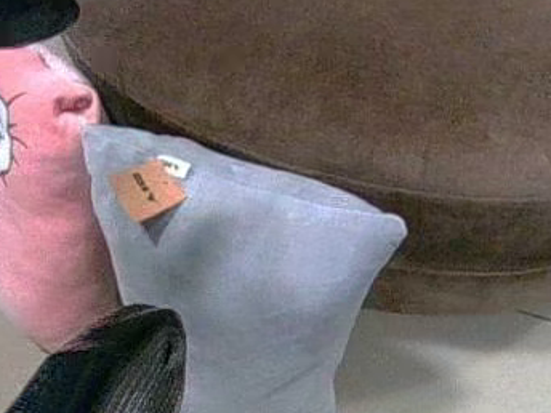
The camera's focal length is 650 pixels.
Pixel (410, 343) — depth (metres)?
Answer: About 0.829 metres.
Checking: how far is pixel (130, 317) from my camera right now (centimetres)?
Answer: About 9.7 centimetres.
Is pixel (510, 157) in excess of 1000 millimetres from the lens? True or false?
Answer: False.
